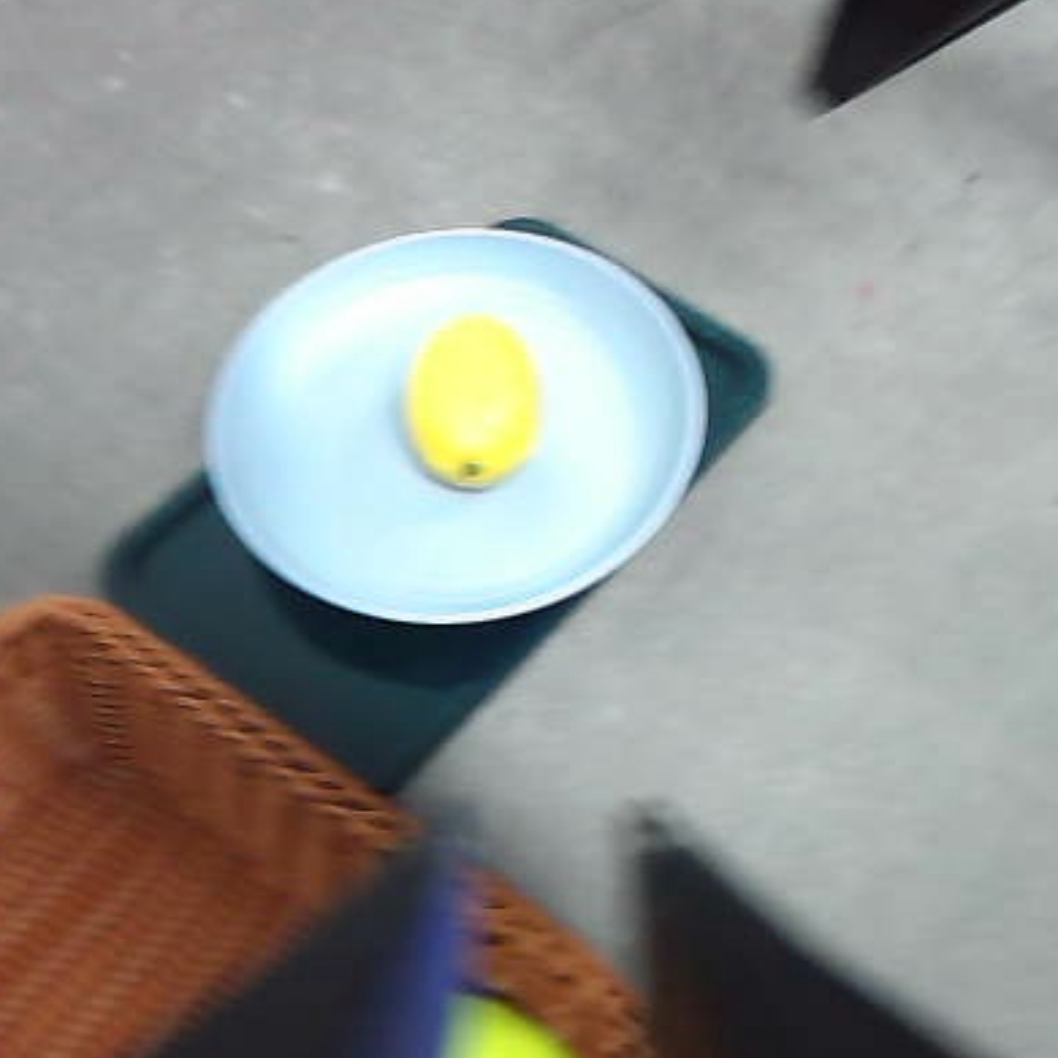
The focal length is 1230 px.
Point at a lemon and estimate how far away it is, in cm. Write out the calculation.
Location: (476, 381)
Edge pixels: (472, 316), (472, 486)
Apparent size = 486 - 316 = 170 px
True size ≈ 7.0 cm
Distance from the camera = focal length * true size / apparent size = 1230 * 7.0 / 170 = 50.6 cm
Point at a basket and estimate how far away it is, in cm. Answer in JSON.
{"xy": [77, 836], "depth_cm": 45.0}
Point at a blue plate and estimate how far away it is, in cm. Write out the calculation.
Location: (324, 489)
Edge pixels: (207, 427), (703, 427)
Apparent size = 703 - 207 = 496 px
True size ≈ 20.7 cm
Distance from the camera = focal length * true size / apparent size = 1230 * 20.7 / 496 = 51.3 cm
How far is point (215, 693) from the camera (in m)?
0.414
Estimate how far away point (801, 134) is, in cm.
61.3
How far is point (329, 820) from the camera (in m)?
0.390
